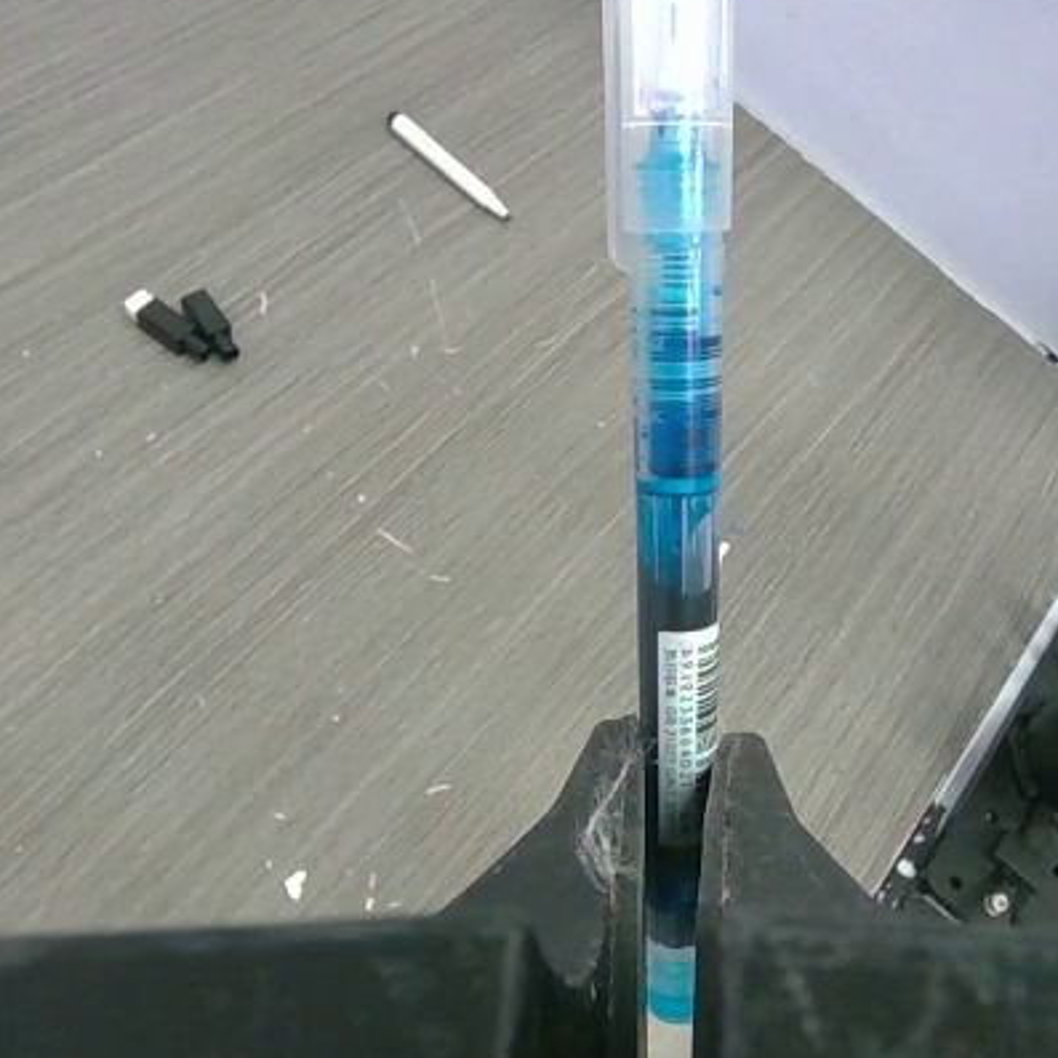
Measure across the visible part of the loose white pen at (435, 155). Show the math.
Real span ≈ 8.3 cm
Edge pixels: (390, 116), (507, 218)
Span in the image = √((507 − 390)² + (218 − 116)²) = 155 px
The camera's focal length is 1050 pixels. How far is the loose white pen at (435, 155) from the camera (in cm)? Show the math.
Depth = focal length × real span / span in the image = 1050 × 8.3 / 155 = 56.2 cm
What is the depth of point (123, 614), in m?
0.414
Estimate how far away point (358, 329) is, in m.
0.500
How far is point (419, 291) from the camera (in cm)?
52.0
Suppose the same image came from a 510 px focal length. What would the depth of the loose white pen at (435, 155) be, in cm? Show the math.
Depth = focal length × real span / span in the image = 510 × 8.3 / 155 = 27.3 cm
